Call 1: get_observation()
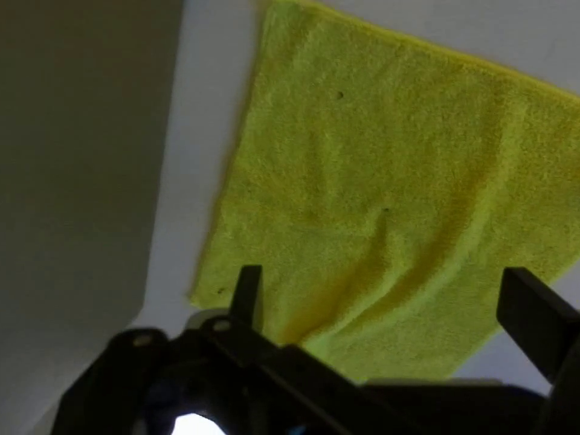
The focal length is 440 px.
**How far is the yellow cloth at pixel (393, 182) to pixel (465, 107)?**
Best guess: 3.3 inches.

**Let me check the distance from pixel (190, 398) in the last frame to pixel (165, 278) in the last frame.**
roughly 17.5 inches

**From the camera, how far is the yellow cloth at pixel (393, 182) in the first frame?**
The camera is 15.1 inches from the yellow cloth at pixel (393, 182) in the first frame.

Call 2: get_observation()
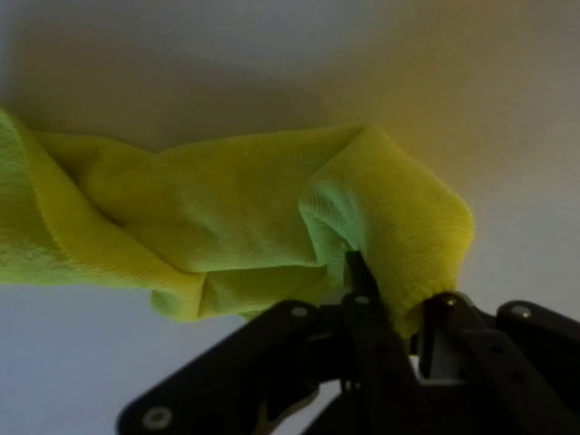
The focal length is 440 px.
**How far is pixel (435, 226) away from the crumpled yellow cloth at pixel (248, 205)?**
It comes to 3.8 inches.

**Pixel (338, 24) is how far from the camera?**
Roughly 7.4 inches from the viewpoint.

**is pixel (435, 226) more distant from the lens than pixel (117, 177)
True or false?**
false

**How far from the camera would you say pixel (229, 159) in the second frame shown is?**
Roughly 8.4 inches from the viewpoint.

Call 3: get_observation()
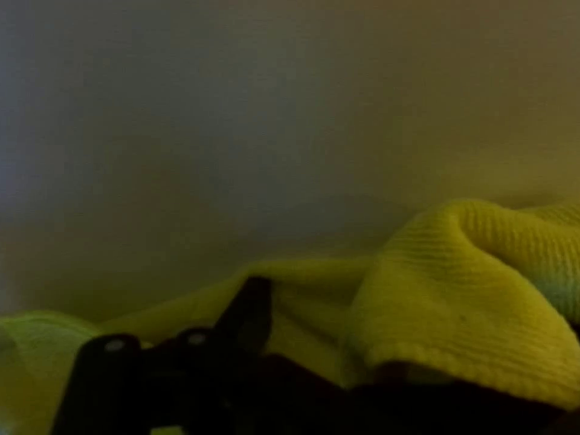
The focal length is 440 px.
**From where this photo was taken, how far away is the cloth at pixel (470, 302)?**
Looks like 4.2 inches.

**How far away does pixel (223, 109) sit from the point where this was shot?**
Looks like 4.7 inches.

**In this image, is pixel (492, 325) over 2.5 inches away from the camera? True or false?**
true

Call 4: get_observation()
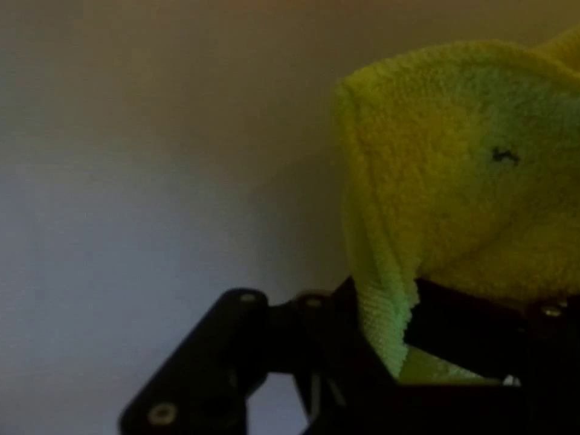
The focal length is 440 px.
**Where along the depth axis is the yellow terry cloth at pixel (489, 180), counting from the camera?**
About 5.3 inches from the camera.

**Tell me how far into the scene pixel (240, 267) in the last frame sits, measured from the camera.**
Its depth is about 7.5 inches.

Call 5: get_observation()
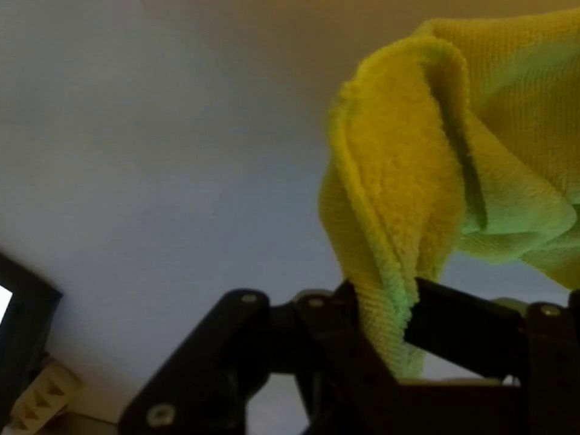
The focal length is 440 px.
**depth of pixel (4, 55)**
11.1 inches, roughly.

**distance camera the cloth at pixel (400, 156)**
It's roughly 5.7 inches from the lens.

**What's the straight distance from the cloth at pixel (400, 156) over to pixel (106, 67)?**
Best guess: 7.5 inches.

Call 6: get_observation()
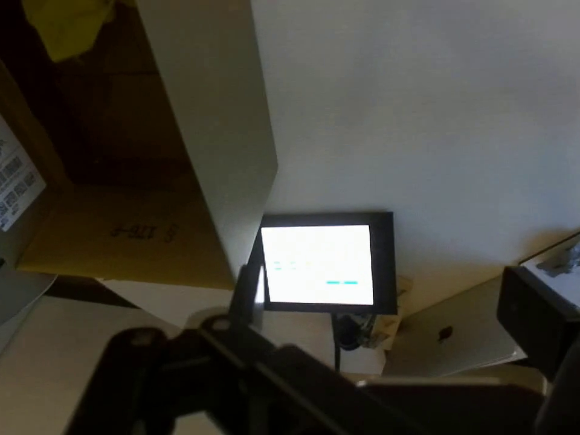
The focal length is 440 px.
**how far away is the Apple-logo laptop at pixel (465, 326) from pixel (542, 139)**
I'd say 15.8 inches.

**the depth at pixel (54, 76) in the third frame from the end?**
It's about 6.8 inches away.

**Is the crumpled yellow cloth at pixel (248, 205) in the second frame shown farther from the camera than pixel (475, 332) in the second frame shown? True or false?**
true

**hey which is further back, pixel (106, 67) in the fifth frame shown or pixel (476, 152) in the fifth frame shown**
Pixel (106, 67) in the fifth frame shown is the farther one.

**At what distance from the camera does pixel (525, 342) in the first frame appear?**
That's 5.5 inches.

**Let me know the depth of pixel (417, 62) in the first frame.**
Close to 13.1 inches.

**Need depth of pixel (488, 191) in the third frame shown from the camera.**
5.0 inches.

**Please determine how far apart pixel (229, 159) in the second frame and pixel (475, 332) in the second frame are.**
About 5.6 inches apart.

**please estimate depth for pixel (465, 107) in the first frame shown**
I'd estimate 13.2 inches.

